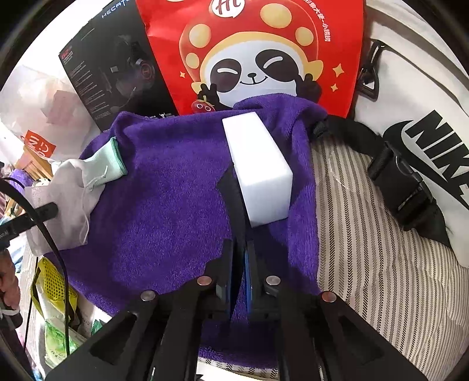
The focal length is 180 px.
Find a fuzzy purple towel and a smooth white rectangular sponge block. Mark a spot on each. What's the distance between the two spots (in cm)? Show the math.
Fuzzy purple towel: pixel (164, 199), depth ≈ 16.9 cm
Smooth white rectangular sponge block: pixel (258, 170), depth ≈ 10.1 cm
Gap across the image ≈ 8.6 cm
Depth gap = 16.9 - 10.1 = 6.8 cm
Straight-line distance = √(gap across the image² + depth gap²) = √(8.6² + 6.8²) = 11.0 cm
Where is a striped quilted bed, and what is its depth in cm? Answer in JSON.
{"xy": [375, 249], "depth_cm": 11.5}
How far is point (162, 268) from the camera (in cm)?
13.2
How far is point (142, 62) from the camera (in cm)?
16.0
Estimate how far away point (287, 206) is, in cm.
12.0
